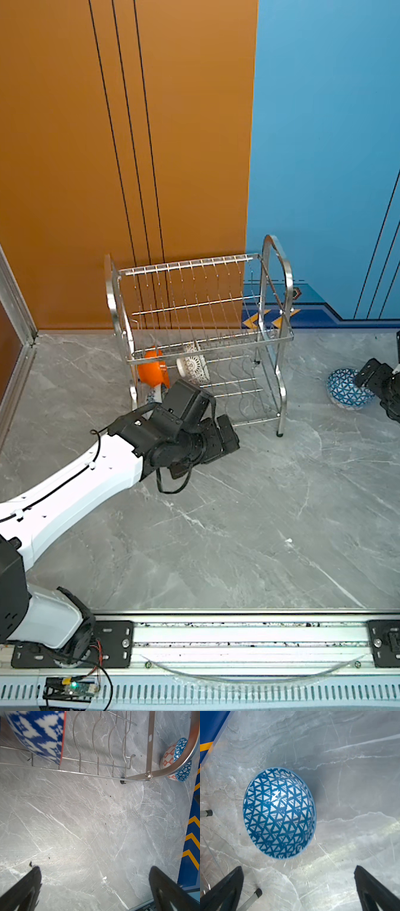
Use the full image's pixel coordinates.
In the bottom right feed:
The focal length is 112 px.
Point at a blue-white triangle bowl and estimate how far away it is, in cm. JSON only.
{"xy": [279, 813], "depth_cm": 20.2}
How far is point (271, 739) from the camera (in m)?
0.210
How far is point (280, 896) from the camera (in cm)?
23.1
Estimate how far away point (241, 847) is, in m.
0.267
